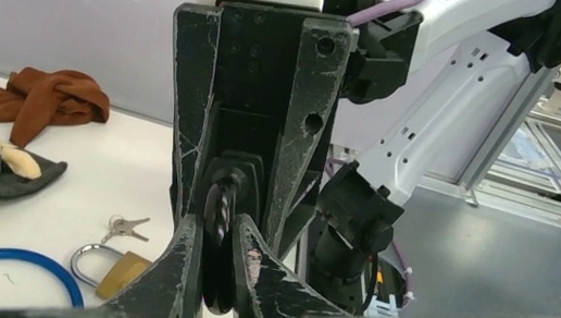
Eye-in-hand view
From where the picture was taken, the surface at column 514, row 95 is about 31 inches away.
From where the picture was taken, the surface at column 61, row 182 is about 23 inches away.
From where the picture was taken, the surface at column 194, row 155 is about 8 inches away.
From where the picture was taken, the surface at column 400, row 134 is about 21 inches away.
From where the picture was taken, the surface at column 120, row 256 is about 21 inches away.
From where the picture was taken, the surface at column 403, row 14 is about 14 inches away.
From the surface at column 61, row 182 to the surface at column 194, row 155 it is 18 inches.
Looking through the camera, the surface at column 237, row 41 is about 8 inches away.
